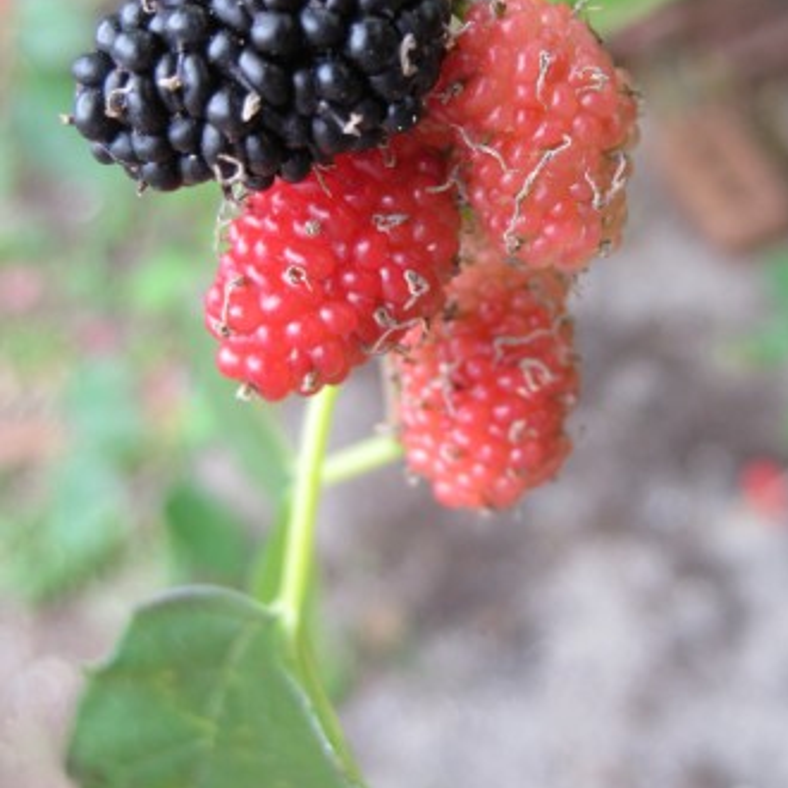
Question: Could you estimate how far the blurry green leaf at <237, 779> is from the camera (inches)? Write numbers in words.
Answer: six inches

Question: The mulberry cluster at <380, 185> is how far from the camera (inches)? Write numbers in words.
Answer: five inches

Question: Compute the depth of the fruit stalk at <304, 514> in camera coordinates. Measure in inches. Write numbers in words.
Answer: six inches

